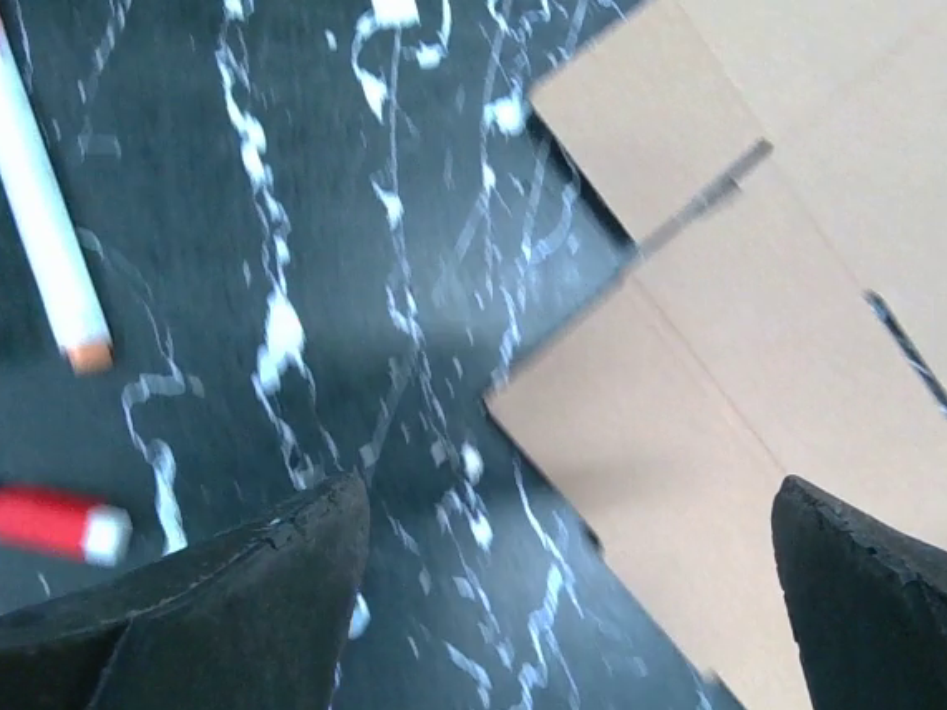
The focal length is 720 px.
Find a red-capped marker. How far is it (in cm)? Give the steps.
Location: (47, 521)
Opposite edges: (0, 541), (12, 488)
Size in the image = √((12 - 0)² + (541 - 488)²) = 54 px
True size ≈ 1.5 cm
Distance = focal length × true size / size in the image = 720 × 1.5 / 54 = 20.0 cm
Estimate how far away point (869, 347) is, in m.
0.250
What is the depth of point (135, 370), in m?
0.209
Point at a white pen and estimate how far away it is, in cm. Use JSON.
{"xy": [14, 156], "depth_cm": 19.0}
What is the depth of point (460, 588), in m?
0.231
